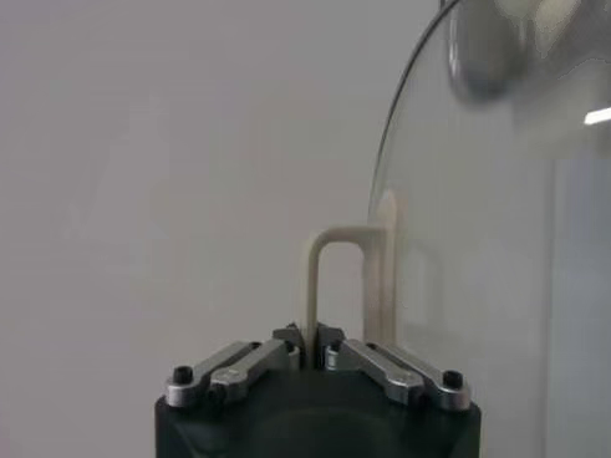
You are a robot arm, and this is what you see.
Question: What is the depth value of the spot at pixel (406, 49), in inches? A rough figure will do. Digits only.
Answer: 23

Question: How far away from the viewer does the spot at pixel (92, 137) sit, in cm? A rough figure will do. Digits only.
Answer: 60

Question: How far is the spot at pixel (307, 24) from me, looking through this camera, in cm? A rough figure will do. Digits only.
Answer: 59

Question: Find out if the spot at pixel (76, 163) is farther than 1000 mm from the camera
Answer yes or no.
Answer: no

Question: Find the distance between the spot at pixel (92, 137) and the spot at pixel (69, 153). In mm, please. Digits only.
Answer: 44

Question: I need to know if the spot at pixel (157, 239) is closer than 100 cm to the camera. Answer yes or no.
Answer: yes

